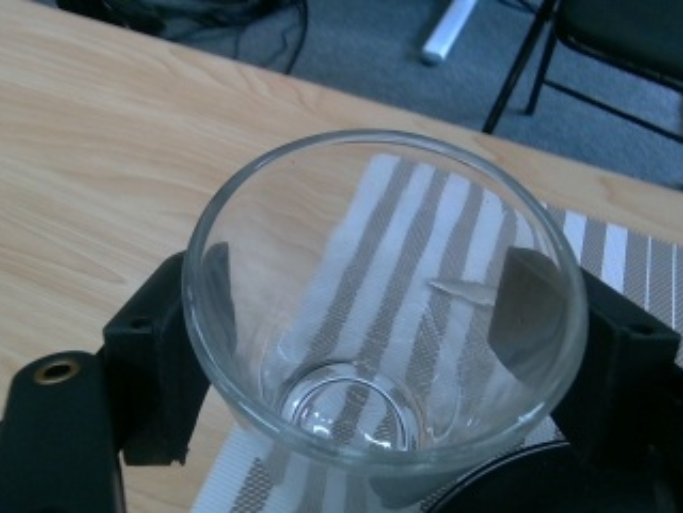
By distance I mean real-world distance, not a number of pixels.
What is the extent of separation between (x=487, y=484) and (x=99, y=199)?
0.798 ft

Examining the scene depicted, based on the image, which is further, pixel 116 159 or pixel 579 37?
pixel 579 37

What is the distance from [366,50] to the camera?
1.414 m

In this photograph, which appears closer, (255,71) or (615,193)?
(615,193)

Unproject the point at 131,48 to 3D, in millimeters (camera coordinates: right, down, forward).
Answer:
(-162, -160, 347)

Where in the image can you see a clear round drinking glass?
(383, 300)

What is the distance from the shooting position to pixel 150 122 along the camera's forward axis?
0.301m

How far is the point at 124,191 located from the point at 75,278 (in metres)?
0.062

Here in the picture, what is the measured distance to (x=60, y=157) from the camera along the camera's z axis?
0.917ft

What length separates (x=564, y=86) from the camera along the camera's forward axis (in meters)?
1.319

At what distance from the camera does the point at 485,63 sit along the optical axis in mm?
1411

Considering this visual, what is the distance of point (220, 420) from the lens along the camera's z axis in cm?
19.8

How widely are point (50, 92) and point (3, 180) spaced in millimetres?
84

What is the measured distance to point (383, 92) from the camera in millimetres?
1308

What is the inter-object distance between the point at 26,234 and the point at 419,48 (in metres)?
1.408

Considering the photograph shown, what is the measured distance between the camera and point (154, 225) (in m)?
0.254

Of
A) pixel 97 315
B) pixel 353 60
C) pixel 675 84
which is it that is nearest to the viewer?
pixel 97 315

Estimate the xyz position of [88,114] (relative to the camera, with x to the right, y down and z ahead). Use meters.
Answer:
(-0.171, -0.096, 0.303)
